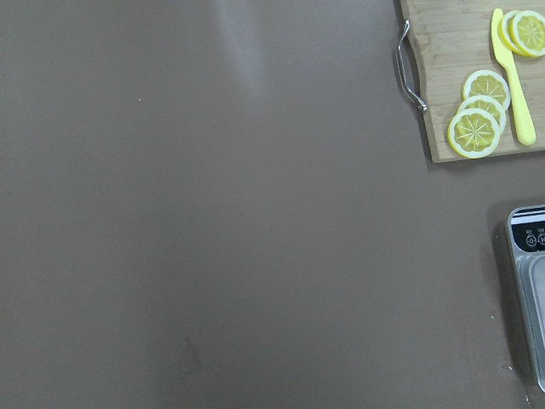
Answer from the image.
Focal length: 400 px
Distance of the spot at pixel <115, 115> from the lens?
approx. 45 centimeters
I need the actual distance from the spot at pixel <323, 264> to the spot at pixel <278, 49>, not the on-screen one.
approx. 26 centimeters
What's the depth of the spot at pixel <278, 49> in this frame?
approx. 47 centimeters
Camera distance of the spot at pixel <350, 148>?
approx. 46 centimeters
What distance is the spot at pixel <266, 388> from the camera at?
approx. 42 centimeters
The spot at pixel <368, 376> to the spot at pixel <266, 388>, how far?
approx. 11 centimeters
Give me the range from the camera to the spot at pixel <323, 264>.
approx. 44 centimeters
